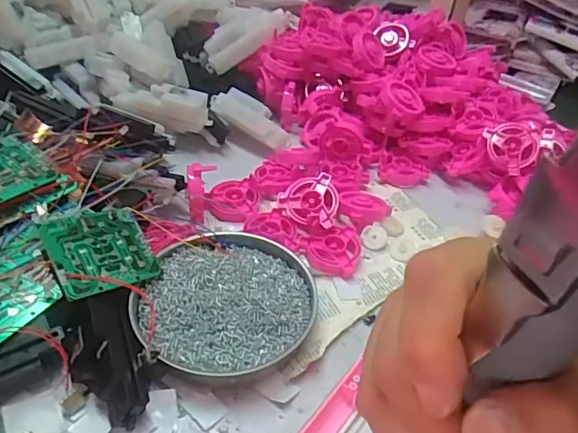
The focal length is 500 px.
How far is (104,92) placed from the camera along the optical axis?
22.00 inches

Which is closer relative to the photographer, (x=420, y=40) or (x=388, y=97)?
(x=388, y=97)

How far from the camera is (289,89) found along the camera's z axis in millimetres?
574

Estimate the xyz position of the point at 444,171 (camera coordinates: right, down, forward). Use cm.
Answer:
(17.1, -4.9, 55.5)

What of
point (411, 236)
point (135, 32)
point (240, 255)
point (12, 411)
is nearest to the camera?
point (12, 411)

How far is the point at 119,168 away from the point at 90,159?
1.05 inches

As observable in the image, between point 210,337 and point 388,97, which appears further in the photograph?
point 388,97

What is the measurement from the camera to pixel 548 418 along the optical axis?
136 mm

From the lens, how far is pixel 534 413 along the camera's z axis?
0.138 meters

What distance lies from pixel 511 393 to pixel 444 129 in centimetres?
43.5

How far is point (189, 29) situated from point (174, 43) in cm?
3.8

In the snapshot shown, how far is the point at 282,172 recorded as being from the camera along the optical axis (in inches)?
20.19

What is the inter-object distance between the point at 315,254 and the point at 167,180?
0.148m

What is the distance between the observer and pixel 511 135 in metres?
0.509

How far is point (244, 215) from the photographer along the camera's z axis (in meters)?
0.471

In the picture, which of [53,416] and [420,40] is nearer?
[53,416]

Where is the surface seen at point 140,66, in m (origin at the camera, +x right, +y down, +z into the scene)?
(-0.163, -0.165, 0.554)

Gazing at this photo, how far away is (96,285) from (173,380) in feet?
0.281

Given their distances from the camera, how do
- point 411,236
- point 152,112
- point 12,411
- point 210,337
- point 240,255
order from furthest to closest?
point 152,112, point 411,236, point 240,255, point 210,337, point 12,411

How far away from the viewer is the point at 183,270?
394 mm

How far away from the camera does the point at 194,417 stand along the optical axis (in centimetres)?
33.1

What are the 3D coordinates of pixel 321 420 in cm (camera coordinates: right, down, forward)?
(1.9, 12.2, 30.2)

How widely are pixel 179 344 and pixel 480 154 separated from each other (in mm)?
357
